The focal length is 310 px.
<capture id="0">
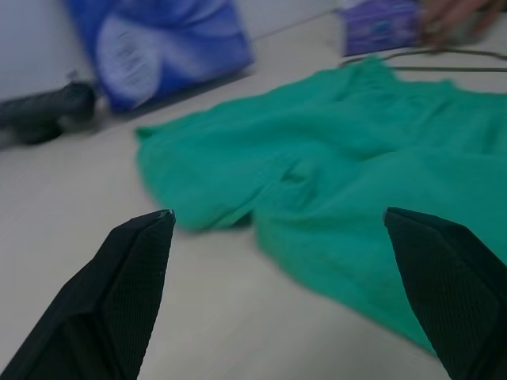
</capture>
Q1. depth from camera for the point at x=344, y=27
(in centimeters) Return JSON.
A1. {"value_cm": 49.9}

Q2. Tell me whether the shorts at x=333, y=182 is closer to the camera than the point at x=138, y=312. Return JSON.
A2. {"value": false}

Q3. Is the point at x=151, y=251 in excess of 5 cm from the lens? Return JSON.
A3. {"value": true}

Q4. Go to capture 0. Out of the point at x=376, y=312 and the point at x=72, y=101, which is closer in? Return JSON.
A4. {"value": "point at x=376, y=312"}

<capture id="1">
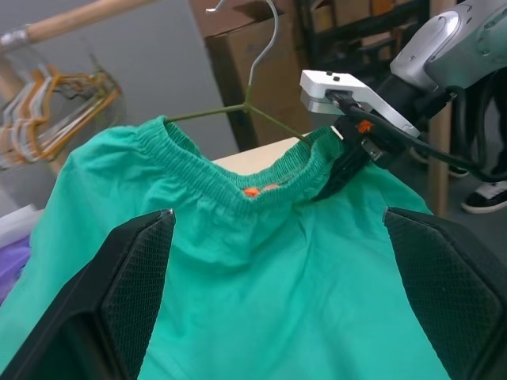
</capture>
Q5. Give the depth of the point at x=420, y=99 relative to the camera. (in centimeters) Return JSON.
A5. {"value_cm": 25.9}

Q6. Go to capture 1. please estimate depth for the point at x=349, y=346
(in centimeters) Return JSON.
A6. {"value_cm": 21.6}

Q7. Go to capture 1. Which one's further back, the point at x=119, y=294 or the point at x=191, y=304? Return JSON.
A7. {"value": "point at x=191, y=304"}

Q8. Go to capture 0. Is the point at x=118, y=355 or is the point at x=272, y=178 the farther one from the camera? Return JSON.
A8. {"value": "point at x=272, y=178"}

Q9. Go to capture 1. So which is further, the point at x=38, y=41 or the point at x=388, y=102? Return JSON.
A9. {"value": "point at x=38, y=41"}

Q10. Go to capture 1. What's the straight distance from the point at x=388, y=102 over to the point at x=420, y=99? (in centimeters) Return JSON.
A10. {"value_cm": 2.7}

